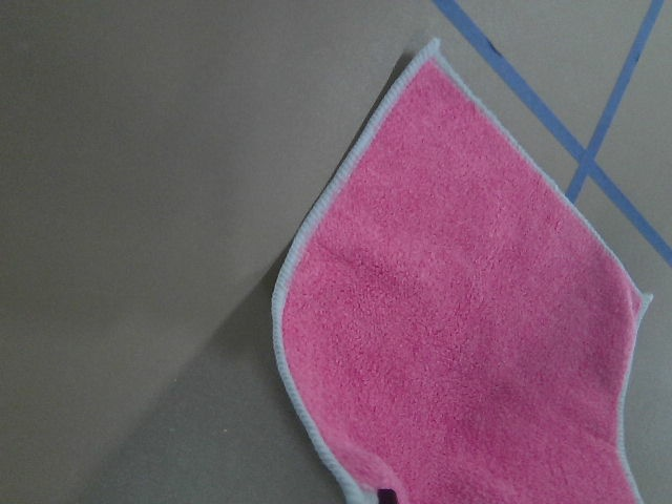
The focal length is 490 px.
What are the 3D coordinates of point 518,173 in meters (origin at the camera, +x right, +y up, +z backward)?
(0.103, 0.046, -0.277)

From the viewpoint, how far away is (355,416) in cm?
23.9

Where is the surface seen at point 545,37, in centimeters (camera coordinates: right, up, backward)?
(12.3, 12.8, -28.6)

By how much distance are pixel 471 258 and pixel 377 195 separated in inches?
2.67

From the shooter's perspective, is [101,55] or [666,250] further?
[666,250]

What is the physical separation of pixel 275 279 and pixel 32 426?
10.8 centimetres

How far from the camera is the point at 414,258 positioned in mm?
246

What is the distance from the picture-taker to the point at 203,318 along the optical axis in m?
0.206

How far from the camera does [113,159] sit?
18.8 cm

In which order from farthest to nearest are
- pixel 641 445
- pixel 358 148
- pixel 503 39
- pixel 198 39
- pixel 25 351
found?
pixel 641 445 → pixel 503 39 → pixel 358 148 → pixel 198 39 → pixel 25 351

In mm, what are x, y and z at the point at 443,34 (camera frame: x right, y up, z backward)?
(56, 114, -253)

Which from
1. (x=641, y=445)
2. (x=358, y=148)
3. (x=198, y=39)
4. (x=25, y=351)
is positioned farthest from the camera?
(x=641, y=445)

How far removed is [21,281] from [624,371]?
1.141ft

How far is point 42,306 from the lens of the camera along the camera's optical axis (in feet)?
0.591

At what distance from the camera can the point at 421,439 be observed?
253 millimetres

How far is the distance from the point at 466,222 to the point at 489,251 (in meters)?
0.023

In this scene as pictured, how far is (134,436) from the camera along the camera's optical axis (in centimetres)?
19.7

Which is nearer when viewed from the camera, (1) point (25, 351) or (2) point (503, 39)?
(1) point (25, 351)

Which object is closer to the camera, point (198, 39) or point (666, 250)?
point (198, 39)

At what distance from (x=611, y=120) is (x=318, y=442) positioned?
0.271 metres

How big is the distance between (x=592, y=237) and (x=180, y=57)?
0.260m

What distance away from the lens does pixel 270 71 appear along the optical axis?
213 millimetres

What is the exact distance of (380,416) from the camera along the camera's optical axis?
245mm
